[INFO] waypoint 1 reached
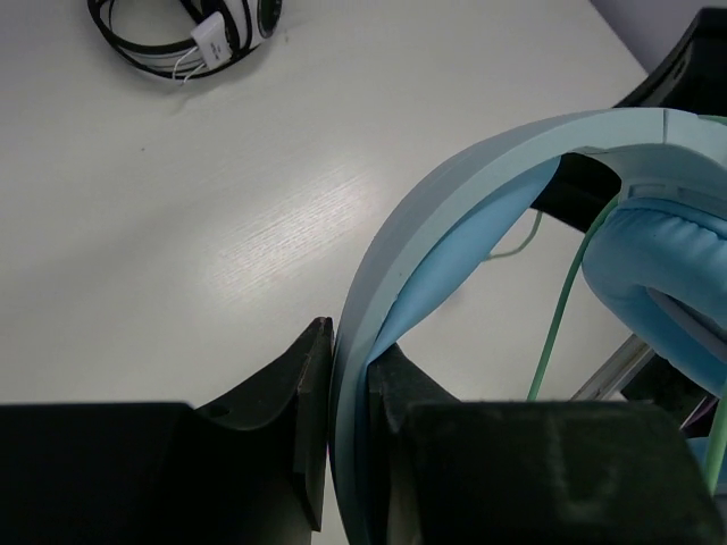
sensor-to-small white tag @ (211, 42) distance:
41 centimetres
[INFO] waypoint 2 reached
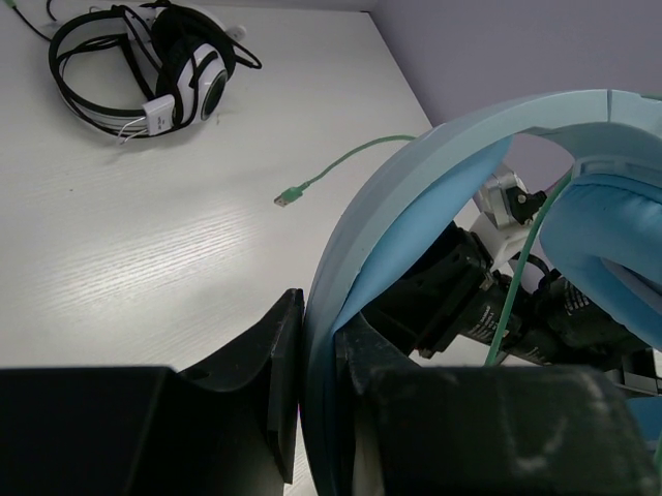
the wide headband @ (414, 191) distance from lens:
10 centimetres
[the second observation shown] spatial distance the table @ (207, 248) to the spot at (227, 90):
24 centimetres
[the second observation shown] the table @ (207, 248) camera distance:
47 centimetres
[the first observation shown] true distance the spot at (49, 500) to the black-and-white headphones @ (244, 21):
47 centimetres
